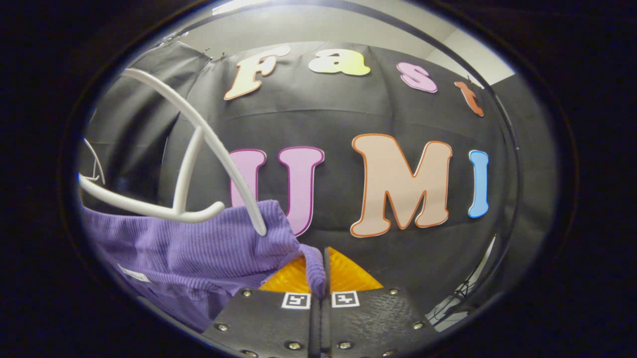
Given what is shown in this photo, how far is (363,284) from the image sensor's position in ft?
0.25

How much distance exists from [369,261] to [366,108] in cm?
49.7

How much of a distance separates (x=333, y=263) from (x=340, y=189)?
0.964 ft

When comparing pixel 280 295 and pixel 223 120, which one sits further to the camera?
pixel 223 120

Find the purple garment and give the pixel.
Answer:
(199,248)

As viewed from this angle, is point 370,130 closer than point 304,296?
No

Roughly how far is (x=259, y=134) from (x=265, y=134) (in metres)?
0.02

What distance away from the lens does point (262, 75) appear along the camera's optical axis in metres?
0.44

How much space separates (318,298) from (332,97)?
50.8cm

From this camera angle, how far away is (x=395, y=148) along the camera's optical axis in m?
0.38

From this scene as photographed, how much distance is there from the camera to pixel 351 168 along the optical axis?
393mm

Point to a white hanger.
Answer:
[196, 143]

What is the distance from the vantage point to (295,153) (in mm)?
403

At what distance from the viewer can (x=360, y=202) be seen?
1.266 ft

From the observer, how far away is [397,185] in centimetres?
37.7

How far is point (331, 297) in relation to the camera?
0.207 feet

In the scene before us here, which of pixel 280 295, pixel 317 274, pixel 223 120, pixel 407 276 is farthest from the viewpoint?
pixel 223 120

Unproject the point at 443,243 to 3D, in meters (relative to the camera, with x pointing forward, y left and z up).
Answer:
(0.360, -0.402, -0.228)

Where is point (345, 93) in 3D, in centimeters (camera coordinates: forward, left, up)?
(41.9, -7.9, 31.3)
